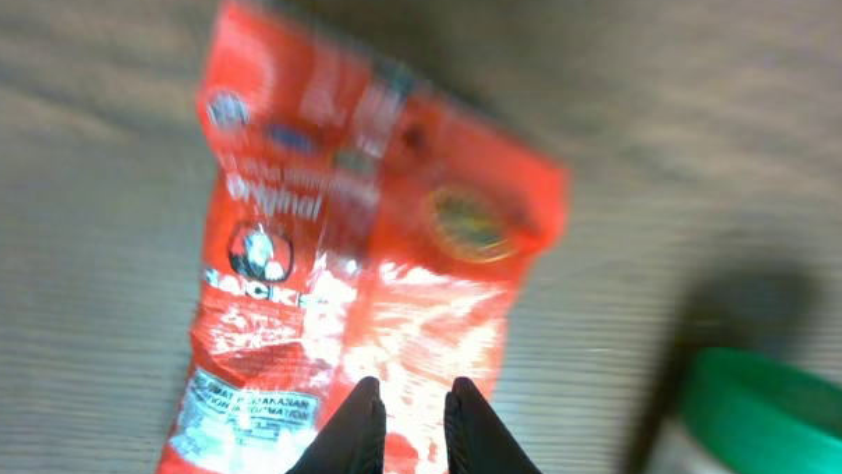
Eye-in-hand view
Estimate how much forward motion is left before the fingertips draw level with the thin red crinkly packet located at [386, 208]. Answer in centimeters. 6.0 centimetres
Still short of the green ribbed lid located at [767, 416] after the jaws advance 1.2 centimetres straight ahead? yes
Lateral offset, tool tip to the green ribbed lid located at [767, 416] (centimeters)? right: 10.9 centimetres
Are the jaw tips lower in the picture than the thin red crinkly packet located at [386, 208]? yes
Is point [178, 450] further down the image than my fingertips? yes
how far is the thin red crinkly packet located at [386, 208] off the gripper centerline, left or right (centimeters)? left: 0.7 centimetres
